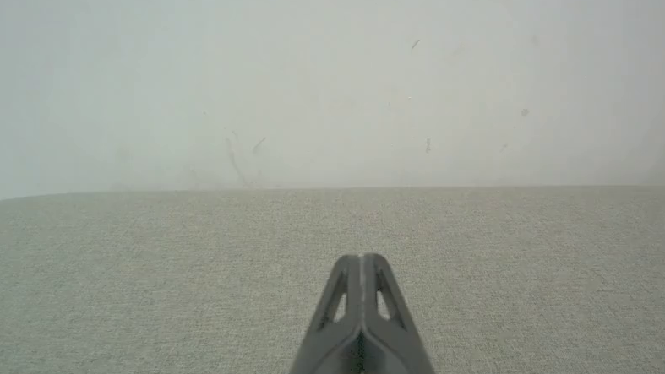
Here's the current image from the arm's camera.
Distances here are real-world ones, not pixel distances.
Distance between point [169, 303] and point [493, 331] please
Approximately 0.207 metres.
depth from camera for point [141, 211]
Approximately 0.411 metres.
what depth is point [544, 252] at
Approximately 0.293 metres.
